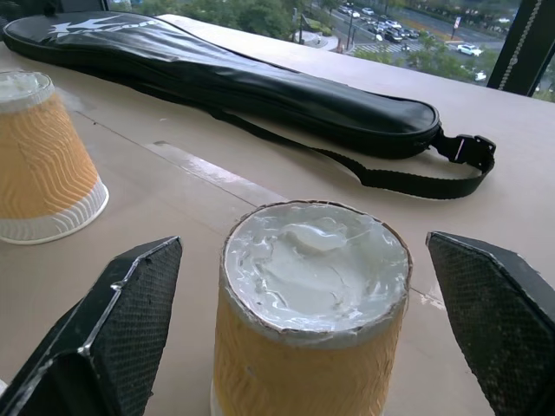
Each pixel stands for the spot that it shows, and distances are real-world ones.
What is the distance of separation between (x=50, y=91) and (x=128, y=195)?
8.6cm

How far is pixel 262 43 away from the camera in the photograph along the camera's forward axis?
0.574 meters

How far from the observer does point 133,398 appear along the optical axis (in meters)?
0.068

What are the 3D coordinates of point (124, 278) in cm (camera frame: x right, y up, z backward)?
(-3.0, -1.4, -6.9)

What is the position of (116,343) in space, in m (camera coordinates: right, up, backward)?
(-0.029, -0.025, -0.063)

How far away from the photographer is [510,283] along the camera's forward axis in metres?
0.067

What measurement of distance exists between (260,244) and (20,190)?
0.174 metres

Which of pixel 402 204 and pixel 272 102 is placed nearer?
pixel 402 204

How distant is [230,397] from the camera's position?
0.095 m

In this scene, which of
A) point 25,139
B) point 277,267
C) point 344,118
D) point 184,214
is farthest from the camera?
point 344,118

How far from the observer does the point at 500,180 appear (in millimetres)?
261

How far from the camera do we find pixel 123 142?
30.8 cm

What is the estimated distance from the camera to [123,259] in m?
0.077

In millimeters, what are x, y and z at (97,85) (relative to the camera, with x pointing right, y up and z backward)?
(-216, 152, -419)

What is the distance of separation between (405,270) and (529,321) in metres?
0.025

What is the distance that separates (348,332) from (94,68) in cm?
48.8

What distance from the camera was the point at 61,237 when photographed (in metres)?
0.209

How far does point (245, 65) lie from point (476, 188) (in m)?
0.268

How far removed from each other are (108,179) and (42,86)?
0.304ft

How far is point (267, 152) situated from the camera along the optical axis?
0.302 meters

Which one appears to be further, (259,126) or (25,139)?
(259,126)

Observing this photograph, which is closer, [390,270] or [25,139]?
[390,270]

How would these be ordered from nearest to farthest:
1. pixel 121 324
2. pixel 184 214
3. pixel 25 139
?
1. pixel 121 324
2. pixel 25 139
3. pixel 184 214
